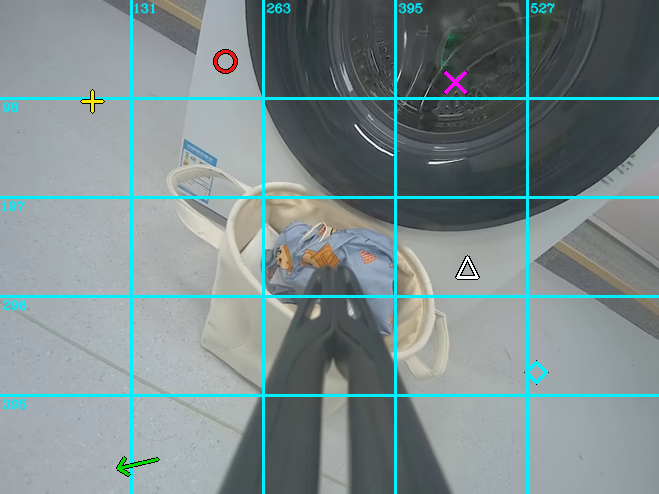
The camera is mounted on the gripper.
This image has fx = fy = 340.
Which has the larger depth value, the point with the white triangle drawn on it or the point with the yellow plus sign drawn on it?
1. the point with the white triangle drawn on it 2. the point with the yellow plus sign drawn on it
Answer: 2
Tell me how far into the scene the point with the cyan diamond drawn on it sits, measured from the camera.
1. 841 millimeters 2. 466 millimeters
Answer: 1
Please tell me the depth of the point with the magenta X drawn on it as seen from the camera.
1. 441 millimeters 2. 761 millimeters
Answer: 1
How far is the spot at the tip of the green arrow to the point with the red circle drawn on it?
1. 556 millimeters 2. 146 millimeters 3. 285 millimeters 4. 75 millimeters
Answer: 1
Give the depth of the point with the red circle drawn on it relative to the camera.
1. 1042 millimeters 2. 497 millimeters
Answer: 2
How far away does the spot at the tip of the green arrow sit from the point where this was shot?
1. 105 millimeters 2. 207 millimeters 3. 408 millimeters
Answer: 3
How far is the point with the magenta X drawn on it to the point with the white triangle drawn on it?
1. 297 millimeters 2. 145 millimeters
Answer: 1
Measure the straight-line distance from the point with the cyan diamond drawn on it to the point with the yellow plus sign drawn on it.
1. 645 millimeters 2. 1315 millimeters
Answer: 2
